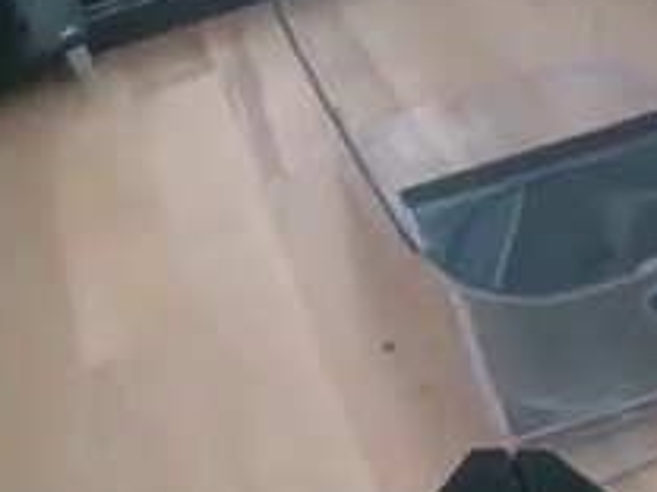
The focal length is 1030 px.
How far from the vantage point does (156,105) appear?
0.557 metres

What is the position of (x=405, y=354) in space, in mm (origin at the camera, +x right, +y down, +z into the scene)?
(31, 42, 391)

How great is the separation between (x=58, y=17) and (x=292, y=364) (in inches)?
11.77

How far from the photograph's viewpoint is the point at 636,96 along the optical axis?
1.578 feet

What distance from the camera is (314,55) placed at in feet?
1.844

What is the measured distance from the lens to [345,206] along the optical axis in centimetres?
46.4

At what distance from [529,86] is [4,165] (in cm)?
27.0

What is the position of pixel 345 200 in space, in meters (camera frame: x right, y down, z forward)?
(0.009, -0.020, 0.467)

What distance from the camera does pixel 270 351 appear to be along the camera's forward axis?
1.336ft

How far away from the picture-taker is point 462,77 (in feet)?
1.707

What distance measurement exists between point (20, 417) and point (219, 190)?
14.4 cm

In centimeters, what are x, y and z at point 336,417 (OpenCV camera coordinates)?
(0.4, 6.4, 37.5)

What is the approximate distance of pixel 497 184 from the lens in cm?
45.2

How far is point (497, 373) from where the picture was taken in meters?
0.348

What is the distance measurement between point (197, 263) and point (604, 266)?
0.177 m

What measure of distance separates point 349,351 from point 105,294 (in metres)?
0.120

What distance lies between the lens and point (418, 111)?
0.507m
